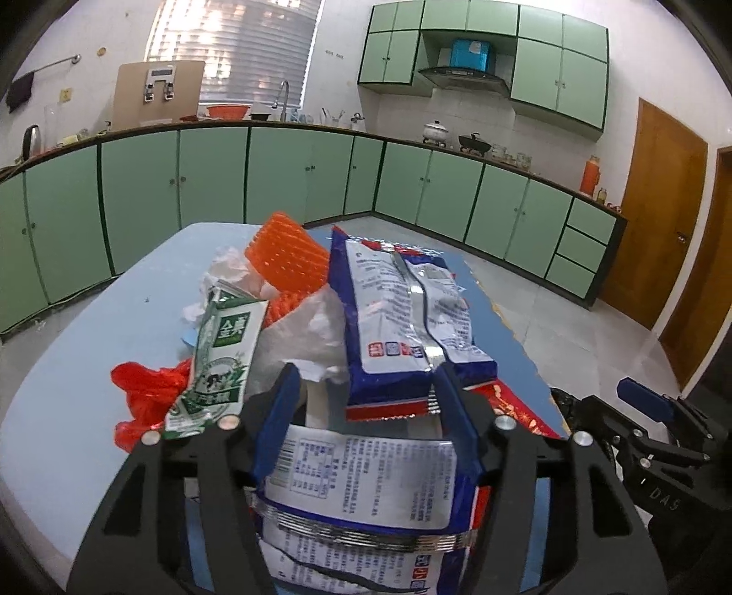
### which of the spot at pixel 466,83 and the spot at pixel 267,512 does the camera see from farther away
The spot at pixel 466,83.

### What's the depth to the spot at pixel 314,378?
14.3 cm.

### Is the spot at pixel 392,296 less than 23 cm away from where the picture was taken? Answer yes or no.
Yes.

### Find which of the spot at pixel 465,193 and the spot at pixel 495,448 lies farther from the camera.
The spot at pixel 465,193.

